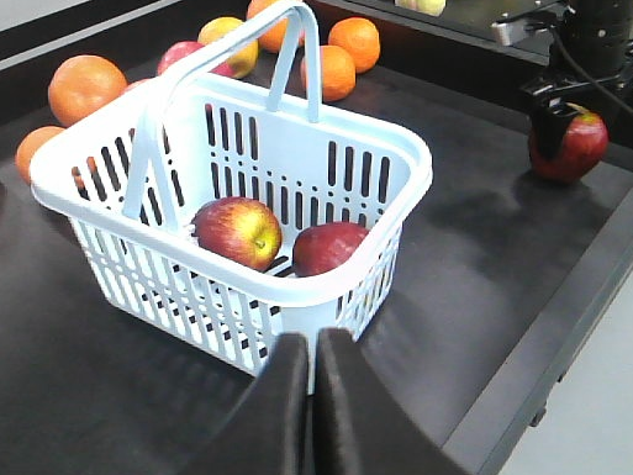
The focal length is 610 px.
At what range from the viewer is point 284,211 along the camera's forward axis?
0.602 meters

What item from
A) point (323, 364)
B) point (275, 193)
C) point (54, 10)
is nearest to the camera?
point (323, 364)

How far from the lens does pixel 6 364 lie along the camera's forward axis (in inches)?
19.70

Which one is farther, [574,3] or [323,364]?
[574,3]

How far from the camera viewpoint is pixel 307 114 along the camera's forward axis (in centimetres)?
50.7

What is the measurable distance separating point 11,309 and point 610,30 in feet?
1.934

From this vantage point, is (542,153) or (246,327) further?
(542,153)

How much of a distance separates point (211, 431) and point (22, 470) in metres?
0.133

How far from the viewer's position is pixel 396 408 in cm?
8.7

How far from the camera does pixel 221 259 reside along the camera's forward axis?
373mm

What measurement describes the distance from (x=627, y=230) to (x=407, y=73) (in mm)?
457

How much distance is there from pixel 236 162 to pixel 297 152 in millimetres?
76

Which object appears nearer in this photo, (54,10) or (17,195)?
(17,195)

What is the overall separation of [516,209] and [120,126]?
403 mm

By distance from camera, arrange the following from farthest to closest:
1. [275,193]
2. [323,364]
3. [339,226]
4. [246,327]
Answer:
[275,193] → [339,226] → [246,327] → [323,364]

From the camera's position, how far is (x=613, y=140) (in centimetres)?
71.5

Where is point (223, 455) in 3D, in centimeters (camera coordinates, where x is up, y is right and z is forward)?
(-2.6, -1.1, 7.4)

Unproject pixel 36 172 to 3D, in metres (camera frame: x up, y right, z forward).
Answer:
(0.048, -0.206, 0.441)

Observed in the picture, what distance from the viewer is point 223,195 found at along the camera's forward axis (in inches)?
24.32

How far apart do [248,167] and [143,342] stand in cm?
18.6

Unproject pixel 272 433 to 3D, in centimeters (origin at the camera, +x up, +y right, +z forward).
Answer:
(-2.5, -0.6, 7.9)

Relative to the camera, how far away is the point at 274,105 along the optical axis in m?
0.520

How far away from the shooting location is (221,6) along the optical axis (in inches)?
38.52
